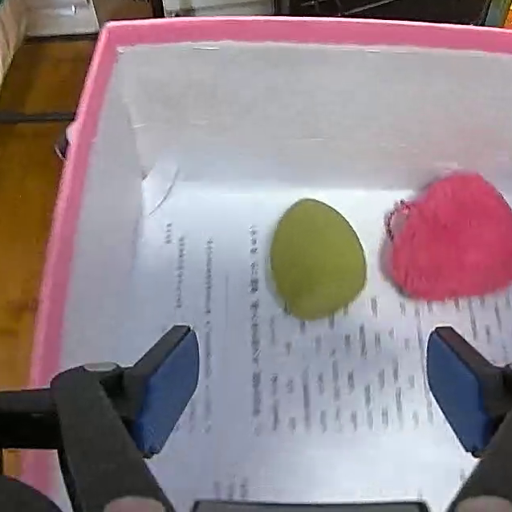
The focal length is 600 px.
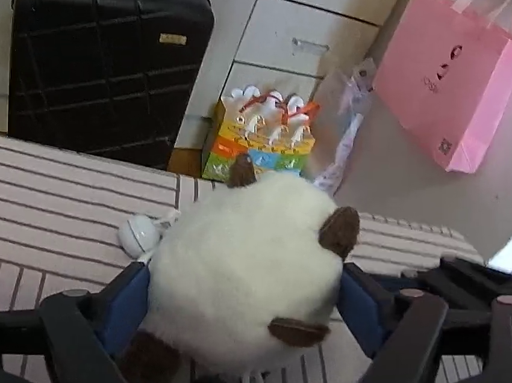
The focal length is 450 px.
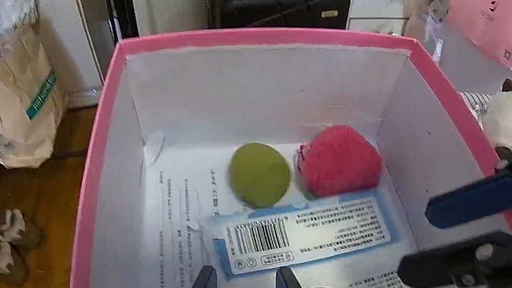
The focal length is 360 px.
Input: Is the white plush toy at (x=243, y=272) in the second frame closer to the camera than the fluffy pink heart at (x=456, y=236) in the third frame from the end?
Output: Yes
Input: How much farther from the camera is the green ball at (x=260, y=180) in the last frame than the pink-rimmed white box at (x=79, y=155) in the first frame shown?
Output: 6.2 cm
